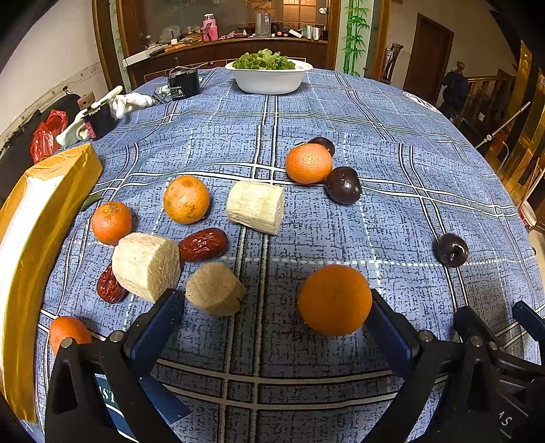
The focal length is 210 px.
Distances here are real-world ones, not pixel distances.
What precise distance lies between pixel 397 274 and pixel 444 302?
4.6 centimetres

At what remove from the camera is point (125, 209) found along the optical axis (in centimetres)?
12.6

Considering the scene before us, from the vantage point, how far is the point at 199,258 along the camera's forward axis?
0.115m

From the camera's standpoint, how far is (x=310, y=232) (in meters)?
0.138

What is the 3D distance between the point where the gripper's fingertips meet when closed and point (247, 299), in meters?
0.024

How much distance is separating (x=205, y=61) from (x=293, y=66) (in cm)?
84.1

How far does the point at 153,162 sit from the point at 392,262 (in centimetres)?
22.5

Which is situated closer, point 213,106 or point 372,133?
point 372,133

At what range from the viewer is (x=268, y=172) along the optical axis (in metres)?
0.171

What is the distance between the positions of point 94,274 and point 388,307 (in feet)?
0.617

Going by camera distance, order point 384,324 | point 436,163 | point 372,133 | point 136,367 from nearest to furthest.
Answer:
point 136,367, point 384,324, point 436,163, point 372,133

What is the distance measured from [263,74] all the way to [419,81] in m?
4.724

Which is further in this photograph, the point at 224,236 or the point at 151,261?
the point at 224,236

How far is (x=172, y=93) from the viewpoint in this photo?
0.954ft

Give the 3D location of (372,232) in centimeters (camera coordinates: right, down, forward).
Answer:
(7.2, 0.2, 13.8)

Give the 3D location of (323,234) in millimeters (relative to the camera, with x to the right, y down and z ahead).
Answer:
(35, 3, 136)

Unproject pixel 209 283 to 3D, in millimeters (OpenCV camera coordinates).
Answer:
(-31, 27, 100)

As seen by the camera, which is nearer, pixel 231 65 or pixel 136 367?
pixel 136 367

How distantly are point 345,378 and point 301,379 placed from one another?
23 mm

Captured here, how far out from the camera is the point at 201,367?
8.7 cm

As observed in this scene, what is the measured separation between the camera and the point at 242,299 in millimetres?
111

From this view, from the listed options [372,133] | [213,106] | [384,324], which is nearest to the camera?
[384,324]

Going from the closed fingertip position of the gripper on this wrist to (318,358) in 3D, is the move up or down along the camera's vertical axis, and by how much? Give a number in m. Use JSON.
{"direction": "down", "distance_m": 0.031}

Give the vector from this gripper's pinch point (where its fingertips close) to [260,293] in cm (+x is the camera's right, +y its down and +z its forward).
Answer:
(-0.6, 0.1, -1.7)

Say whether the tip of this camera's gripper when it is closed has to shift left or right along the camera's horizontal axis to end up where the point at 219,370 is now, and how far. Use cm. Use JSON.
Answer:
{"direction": "left", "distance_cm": 2.6}

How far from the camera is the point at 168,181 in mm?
158

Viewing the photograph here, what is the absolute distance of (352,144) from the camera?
192 millimetres
